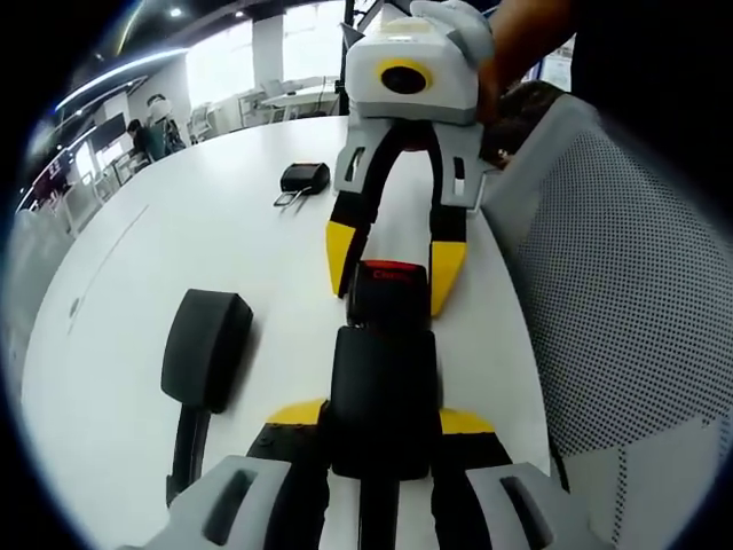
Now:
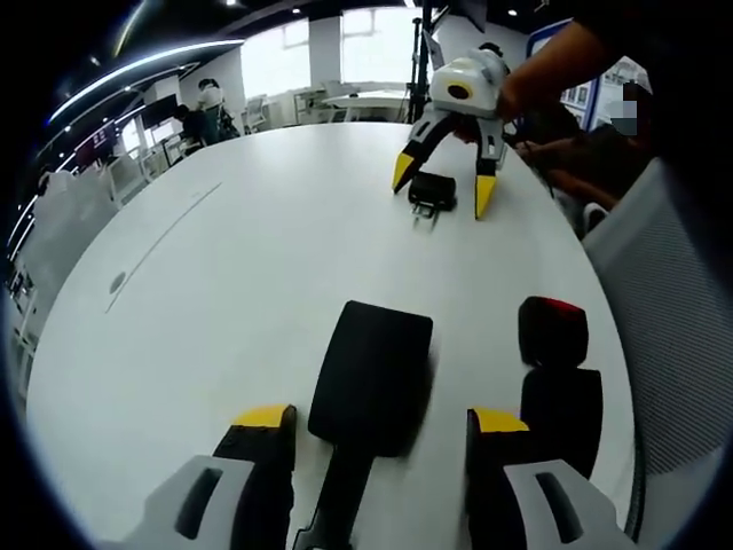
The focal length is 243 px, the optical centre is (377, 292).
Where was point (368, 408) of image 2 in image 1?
[190, 364]
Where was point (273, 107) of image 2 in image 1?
[218, 113]
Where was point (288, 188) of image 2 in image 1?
[195, 198]
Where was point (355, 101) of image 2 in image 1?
[293, 99]
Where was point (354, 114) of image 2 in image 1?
[293, 111]
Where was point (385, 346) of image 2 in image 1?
[205, 315]
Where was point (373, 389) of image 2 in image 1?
[194, 348]
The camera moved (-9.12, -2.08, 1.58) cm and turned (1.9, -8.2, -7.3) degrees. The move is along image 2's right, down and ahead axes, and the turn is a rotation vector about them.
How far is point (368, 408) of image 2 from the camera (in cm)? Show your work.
In image 1: (190, 364)
Lens distortion: too large to triangulate
Estimated depth: about 10.1 cm
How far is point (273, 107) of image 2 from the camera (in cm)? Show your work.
In image 1: (218, 113)
Lens distortion: too large to triangulate
Estimated depth: about 300.0 cm
